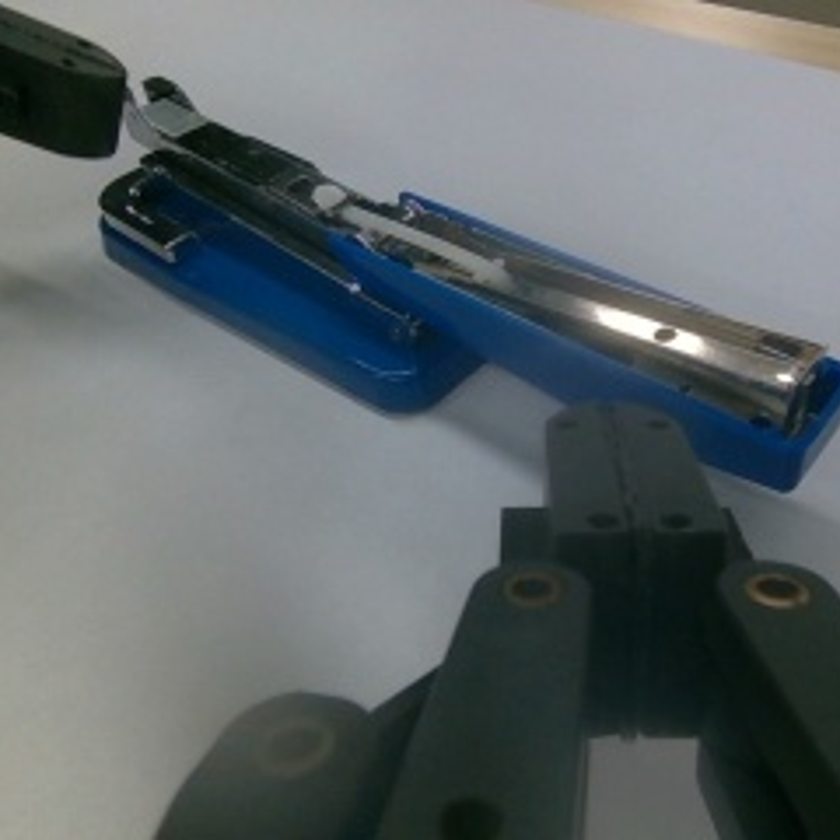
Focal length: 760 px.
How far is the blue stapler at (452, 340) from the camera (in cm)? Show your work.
Physical size: about 4.4 cm
Opposite edges: (425, 409), (498, 227)
Size in the image = sqrt((498 - 425)^2 + (409 - 227)^2) = 196 px
Depth = focal length * physical size / size in the image = 760 * 4.4 / 196 = 17.1 cm
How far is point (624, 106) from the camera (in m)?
0.281
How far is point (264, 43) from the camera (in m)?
0.339
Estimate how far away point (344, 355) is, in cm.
17.8
